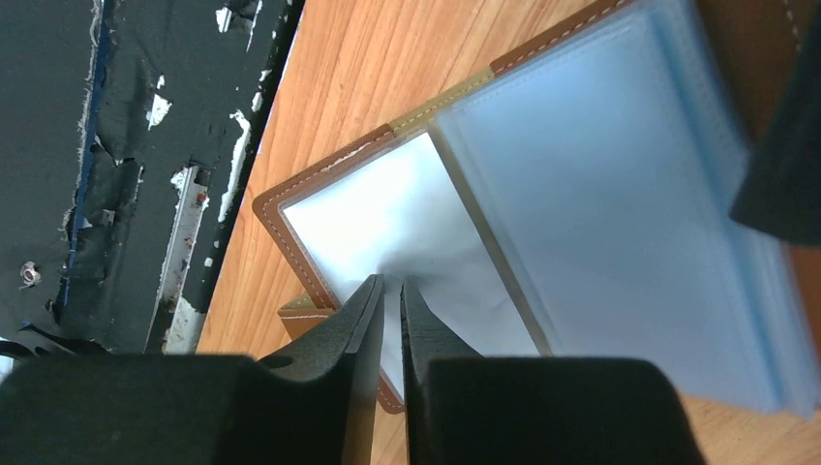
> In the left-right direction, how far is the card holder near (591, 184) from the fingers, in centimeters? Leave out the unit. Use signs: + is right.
6.5
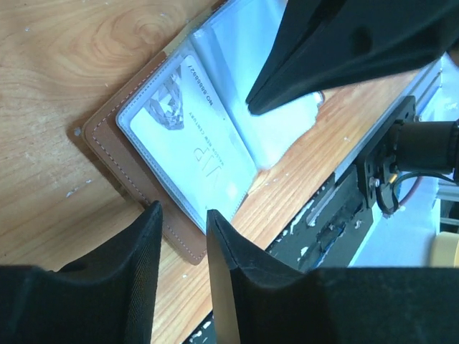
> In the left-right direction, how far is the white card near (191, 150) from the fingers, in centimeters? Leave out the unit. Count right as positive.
0.3
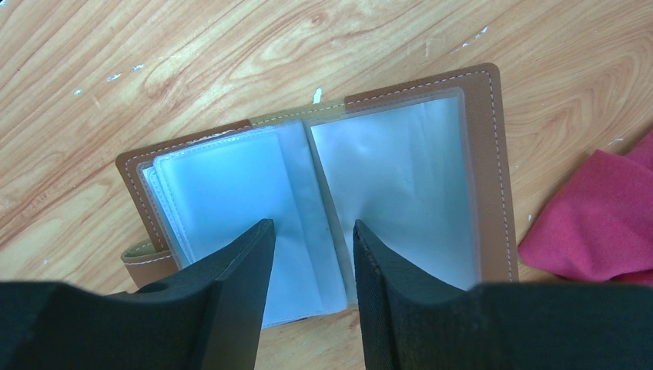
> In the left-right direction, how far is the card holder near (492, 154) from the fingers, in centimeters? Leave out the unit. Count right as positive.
7.2
